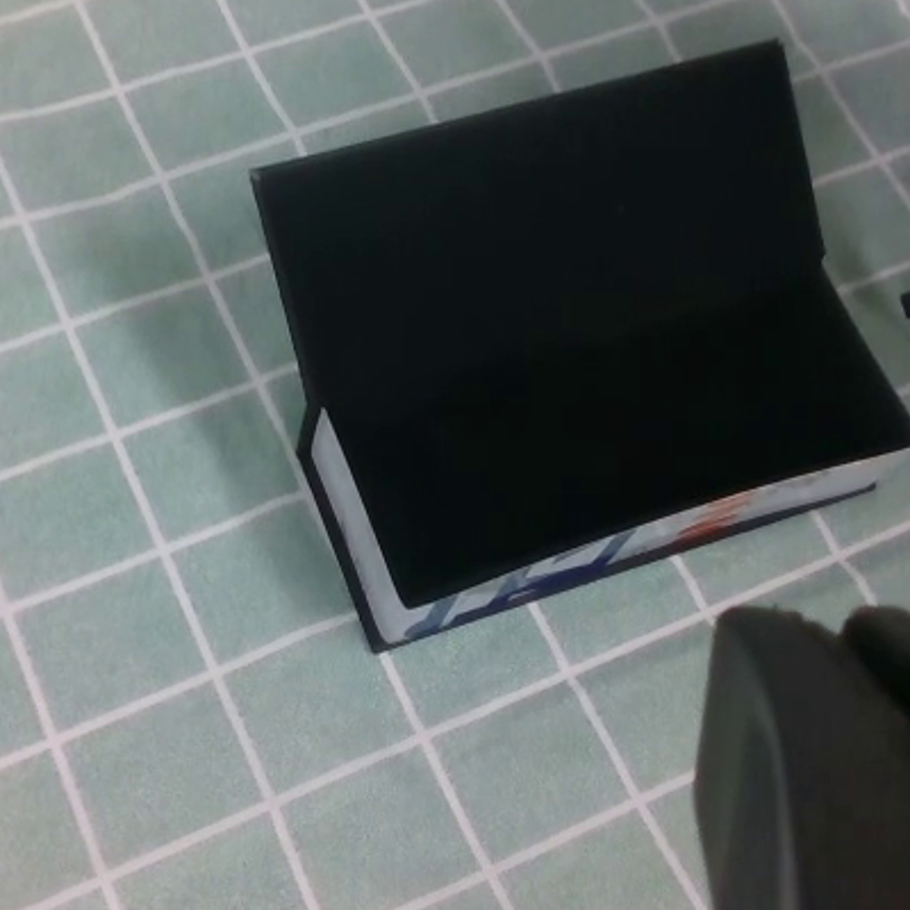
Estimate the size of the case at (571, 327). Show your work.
Real size ≈ 16.0 cm
Endpoints: (305, 415), (822, 245)
Size in pixels = sqrt((822 - 305)^2 + (415 - 245)^2) = 544 px
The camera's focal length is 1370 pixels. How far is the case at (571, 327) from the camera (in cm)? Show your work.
Distance from the camera = focal length * real size / size in pixels = 1370 * 16.0 / 544 = 40.3 cm
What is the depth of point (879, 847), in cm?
7.7
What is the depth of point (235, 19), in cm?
49.3
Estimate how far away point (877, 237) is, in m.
0.472
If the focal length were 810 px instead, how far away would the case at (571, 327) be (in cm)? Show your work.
Distance from the camera = focal length * real size / size in pixels = 810 * 16.0 / 544 = 23.8 cm
